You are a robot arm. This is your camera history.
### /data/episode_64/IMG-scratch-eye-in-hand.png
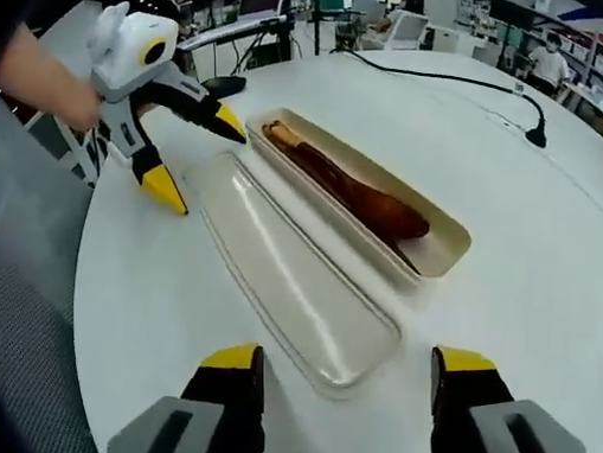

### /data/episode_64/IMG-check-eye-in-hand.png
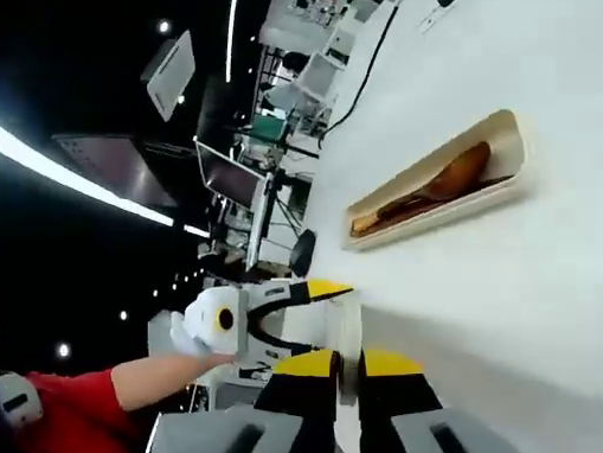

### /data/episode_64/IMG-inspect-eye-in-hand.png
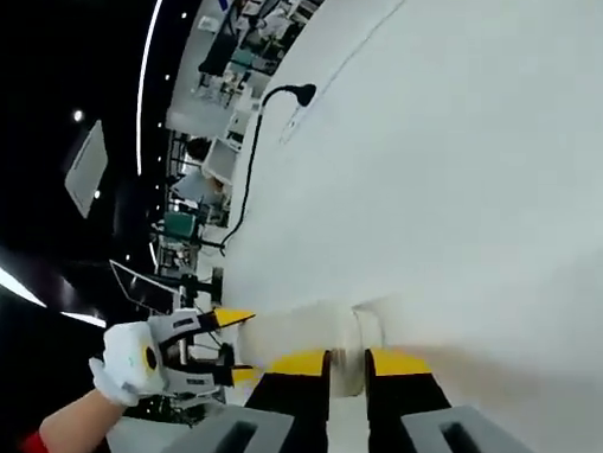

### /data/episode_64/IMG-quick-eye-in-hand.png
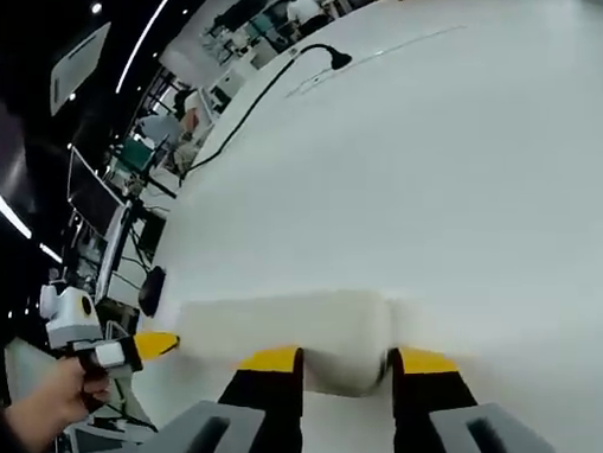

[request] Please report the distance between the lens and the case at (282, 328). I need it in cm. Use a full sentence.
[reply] The case at (282, 328) appears at a camera distance of 13.6 centimeters.
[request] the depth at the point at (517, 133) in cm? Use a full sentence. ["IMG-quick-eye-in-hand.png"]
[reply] Along the camera's viewing axis, the point at (517, 133) is 11.7 centimeters out.
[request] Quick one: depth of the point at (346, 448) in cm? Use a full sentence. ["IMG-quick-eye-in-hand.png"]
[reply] The distance from the camera to the point at (346, 448) is 10.2 centimeters.
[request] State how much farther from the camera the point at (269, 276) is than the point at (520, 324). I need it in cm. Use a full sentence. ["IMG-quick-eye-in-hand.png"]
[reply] How much farther the point at (269, 276) is than the point at (520, 324) from the camera: 13.6 centimeters.
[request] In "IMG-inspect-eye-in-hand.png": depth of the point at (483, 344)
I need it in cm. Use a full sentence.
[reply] From the lens, the point at (483, 344) is about 7.8 centimeters away.
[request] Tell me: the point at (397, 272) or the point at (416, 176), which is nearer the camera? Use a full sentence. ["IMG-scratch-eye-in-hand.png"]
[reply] Between the point at (397, 272) and the point at (416, 176), the one that comes first in depth is the point at (397, 272).
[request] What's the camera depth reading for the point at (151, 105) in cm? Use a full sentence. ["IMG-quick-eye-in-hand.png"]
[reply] The scene depth at the point at (151, 105) is 470.5 centimeters.
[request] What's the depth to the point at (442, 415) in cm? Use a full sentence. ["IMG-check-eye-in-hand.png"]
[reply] The range from the camera to the point at (442, 415) is 4.6 centimeters.
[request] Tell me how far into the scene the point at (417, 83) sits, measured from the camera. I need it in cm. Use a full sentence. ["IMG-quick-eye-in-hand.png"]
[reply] The distance from the camera to the point at (417, 83) is 21.1 centimeters.
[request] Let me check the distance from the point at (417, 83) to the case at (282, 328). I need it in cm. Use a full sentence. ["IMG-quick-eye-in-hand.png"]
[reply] The distance separating the point at (417, 83) and the case at (282, 328) is roughly 25.7 centimeters.
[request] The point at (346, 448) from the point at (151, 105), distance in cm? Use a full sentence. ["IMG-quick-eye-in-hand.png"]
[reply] The point at (346, 448) and the point at (151, 105) sit about 665.5 centimeters from each other.
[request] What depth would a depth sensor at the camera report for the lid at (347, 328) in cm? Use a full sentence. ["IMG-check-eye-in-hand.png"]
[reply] Measured from the camera, the lid at (347, 328) is 11.2 centimeters away.
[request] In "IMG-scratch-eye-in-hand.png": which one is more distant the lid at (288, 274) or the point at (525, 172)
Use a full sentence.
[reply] Between the point at (525, 172) and the lid at (288, 274), the one that lies farther from the camera is the point at (525, 172).
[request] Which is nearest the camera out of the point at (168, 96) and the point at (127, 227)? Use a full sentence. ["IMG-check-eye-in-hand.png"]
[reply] Of the point at (168, 96) and the point at (127, 227), the one in front from the camera's view is the point at (168, 96).
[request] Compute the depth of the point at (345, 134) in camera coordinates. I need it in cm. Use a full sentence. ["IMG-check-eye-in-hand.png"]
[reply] The point at (345, 134) has a depth from the camera of 50.6 centimeters.
